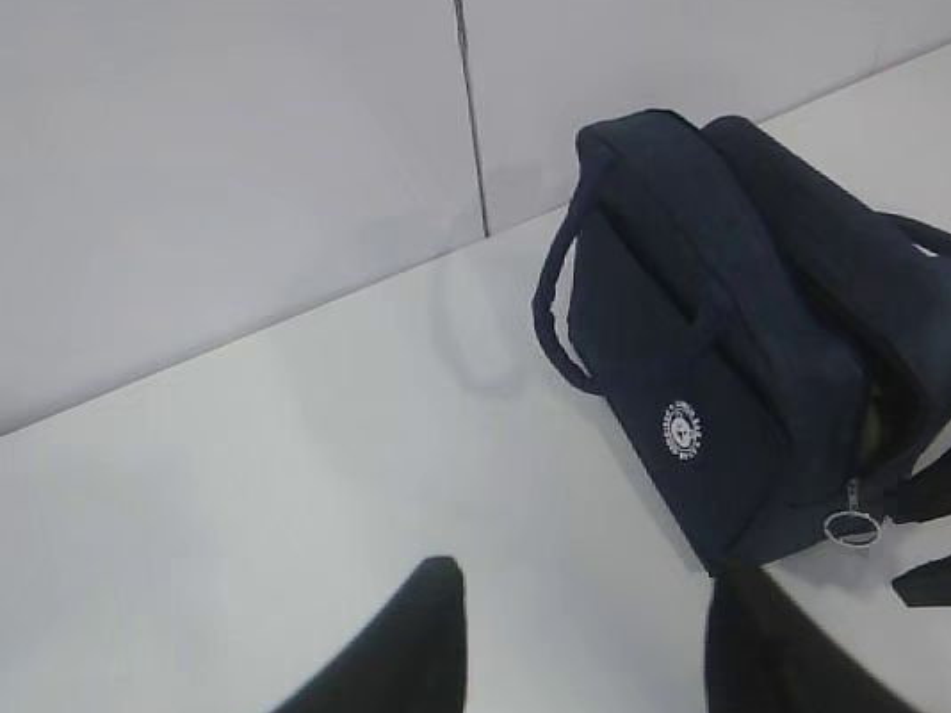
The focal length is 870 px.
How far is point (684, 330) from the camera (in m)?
0.43
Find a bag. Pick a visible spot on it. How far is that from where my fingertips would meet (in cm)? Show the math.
Where the fingertips would meet: pixel (590, 645), depth ≈ 12.0 cm
Bag: pixel (777, 348), depth ≈ 39.1 cm
Ahead = object depth - fingertip depth = 39.1 - 12.0 = 27.1 cm
Right of the fingertips ≈ 9.0 cm
Down from the fingertips ≈ -5.2 cm
Straight-line distance = √(ahead² + right² + down²) = √(27.1² + 9.0² + (-5.2)²) = 29.0 cm
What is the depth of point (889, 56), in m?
0.76
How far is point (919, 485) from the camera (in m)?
0.43
